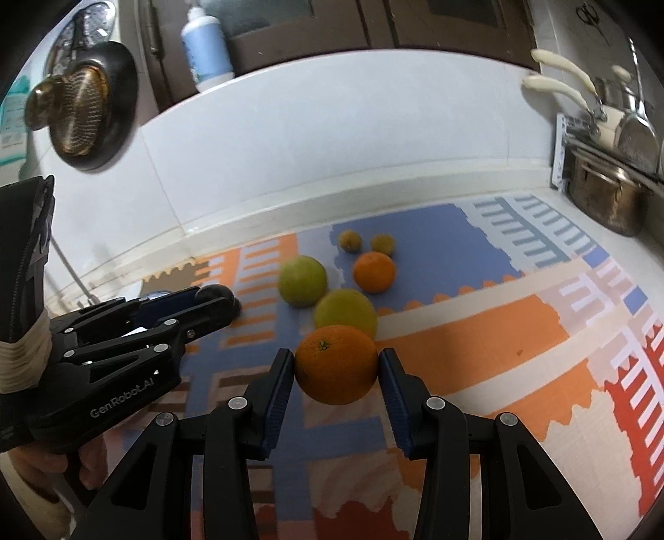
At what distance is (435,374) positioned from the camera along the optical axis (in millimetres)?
168

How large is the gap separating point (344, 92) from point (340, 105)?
0.065 ft

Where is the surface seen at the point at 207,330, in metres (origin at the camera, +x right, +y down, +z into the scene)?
(-0.077, 0.027, 0.138)

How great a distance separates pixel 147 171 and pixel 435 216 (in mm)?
436

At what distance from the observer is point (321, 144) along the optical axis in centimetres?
31.6

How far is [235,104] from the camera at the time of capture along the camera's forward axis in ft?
0.843

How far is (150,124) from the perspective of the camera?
240 millimetres

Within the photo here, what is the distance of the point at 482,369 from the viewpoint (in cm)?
16.0

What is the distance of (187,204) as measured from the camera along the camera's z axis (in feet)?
1.109

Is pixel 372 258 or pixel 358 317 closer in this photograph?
pixel 358 317

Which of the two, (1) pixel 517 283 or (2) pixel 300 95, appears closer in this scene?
(1) pixel 517 283

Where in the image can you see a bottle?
[207,45]

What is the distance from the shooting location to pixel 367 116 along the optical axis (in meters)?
0.294

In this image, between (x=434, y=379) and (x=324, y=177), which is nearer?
(x=434, y=379)

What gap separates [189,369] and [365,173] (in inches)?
13.37

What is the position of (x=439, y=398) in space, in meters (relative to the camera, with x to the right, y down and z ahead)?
(0.034, 0.037, 0.074)

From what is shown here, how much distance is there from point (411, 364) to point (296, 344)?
9.7 centimetres

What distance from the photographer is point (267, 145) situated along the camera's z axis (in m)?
0.305
